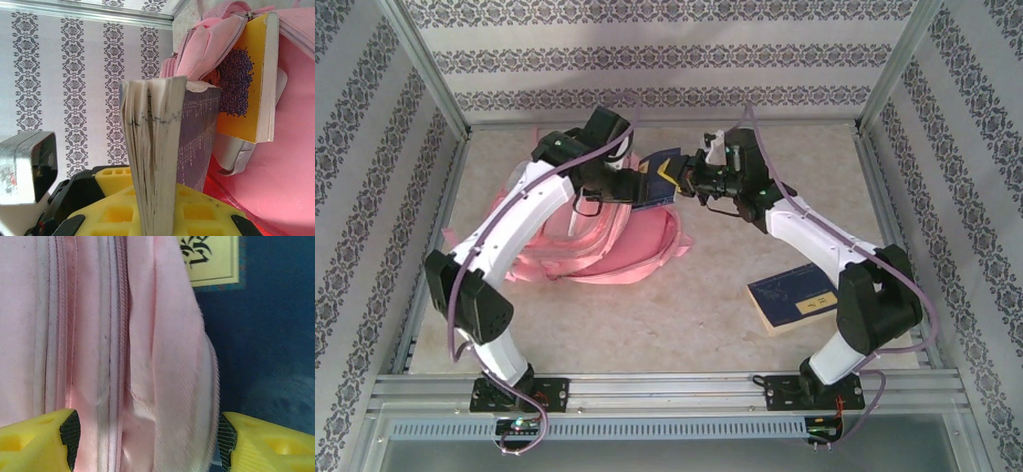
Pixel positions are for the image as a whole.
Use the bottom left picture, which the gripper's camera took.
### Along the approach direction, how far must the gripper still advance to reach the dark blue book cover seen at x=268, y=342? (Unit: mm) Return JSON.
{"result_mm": 15}

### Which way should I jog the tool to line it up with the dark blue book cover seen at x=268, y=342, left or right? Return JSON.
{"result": "right"}

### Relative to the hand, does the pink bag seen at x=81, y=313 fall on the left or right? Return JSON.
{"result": "left"}

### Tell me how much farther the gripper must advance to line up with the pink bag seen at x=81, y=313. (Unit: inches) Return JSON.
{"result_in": 1.1}

